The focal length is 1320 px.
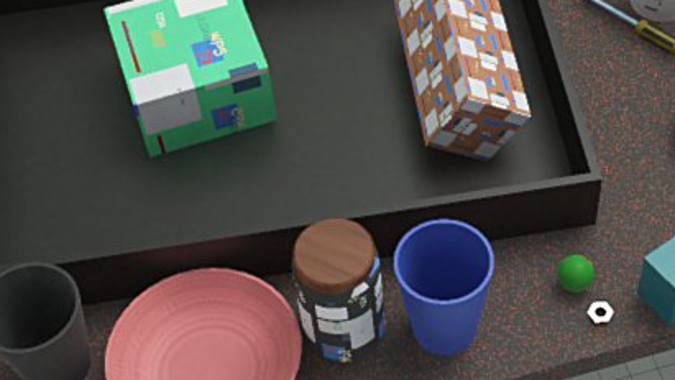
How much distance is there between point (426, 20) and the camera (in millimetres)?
1332

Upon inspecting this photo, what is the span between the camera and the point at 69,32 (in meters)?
1.46

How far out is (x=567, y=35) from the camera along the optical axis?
55.62 inches

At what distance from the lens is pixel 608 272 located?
123.6 centimetres

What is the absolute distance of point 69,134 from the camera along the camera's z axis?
1.38m

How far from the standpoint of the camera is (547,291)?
4.031ft

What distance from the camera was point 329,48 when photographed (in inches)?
56.01

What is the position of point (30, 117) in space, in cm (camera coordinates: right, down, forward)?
(-31.8, -7.5, 139.7)

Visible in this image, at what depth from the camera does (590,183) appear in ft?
3.97

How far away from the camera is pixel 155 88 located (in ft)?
4.25
